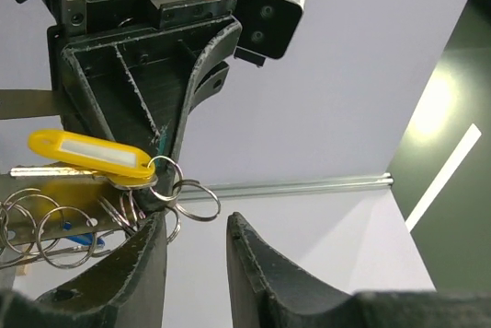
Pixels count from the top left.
Prompt: How big is the yellow key located at (117, 158) along its longest side (centimetres)?
Response: roughly 4.8 centimetres

Prompt: I want to know how far the yellow key located at (117, 158) is from the camera. Give it in centimetres.
Response: roughly 15.0 centimetres

Prompt: Please work out how wide the yellow key located at (117, 158) is. Give it in centimetres.
Response: roughly 1.1 centimetres

